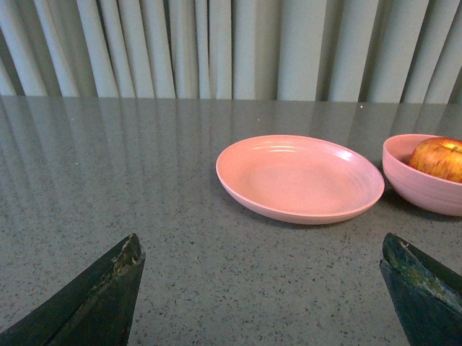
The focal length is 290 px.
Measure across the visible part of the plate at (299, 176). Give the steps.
True span ≈ 18.0 cm
Edges: (216, 168), (383, 191)
Span in the image = √((383 - 216)² + (191 - 168)²) = 169 px
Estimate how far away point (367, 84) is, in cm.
72.0
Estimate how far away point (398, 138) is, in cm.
35.8
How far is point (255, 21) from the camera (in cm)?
62.2
